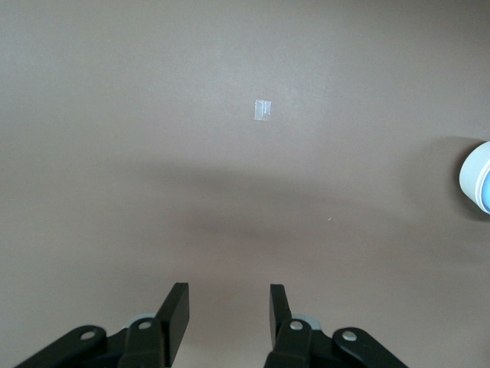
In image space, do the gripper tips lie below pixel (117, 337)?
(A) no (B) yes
A
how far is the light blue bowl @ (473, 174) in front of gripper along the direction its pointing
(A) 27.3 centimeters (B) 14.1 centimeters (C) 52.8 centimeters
A
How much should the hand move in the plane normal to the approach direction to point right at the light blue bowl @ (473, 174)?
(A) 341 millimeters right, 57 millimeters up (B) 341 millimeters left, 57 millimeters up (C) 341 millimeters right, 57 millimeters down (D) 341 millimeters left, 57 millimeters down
A
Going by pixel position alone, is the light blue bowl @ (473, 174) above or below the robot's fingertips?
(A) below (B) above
B
